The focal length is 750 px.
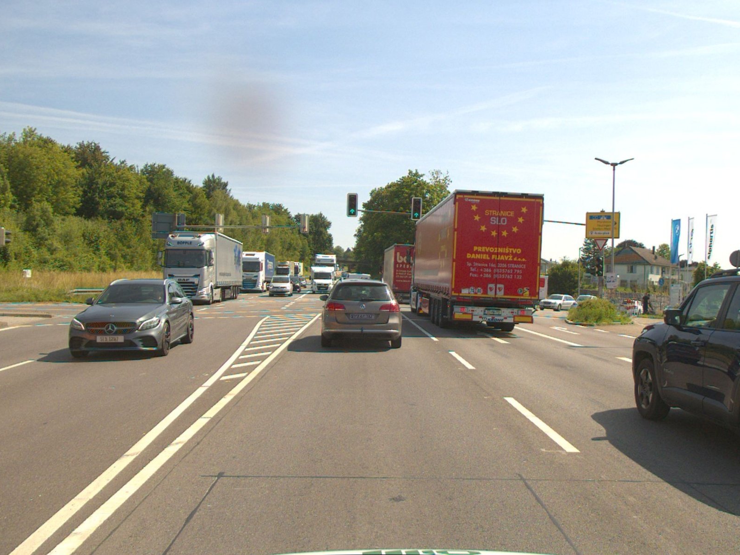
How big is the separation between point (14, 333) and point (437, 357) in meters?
13.5

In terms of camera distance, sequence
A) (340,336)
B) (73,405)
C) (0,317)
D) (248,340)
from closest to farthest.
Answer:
(73,405) < (340,336) < (248,340) < (0,317)

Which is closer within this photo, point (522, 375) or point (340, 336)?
point (522, 375)

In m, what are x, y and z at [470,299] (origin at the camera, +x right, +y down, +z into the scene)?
(2.86, 0.60, 21.15)

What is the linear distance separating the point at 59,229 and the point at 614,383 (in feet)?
235

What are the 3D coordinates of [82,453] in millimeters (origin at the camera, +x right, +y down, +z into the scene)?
(-2529, 1476, 6606)

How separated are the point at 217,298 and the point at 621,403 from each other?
1448 inches

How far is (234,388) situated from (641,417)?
526 cm

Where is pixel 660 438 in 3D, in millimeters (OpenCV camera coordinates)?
(2891, 1523, 7388)

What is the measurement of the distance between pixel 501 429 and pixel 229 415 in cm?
298

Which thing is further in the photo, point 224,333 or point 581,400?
point 224,333

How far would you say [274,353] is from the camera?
15.0m

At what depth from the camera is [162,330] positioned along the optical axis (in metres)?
15.0

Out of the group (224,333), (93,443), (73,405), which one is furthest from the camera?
(224,333)

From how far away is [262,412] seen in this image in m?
8.52

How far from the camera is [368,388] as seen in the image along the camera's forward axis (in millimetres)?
10341

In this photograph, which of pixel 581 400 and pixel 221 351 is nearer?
pixel 581 400

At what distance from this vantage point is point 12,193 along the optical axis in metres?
76.8

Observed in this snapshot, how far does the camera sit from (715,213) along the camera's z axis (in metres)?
59.0

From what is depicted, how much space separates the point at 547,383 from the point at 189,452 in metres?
6.37

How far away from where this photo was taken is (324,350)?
622 inches

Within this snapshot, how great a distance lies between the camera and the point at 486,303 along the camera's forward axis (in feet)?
81.1

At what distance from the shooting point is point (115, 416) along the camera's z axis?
8456mm
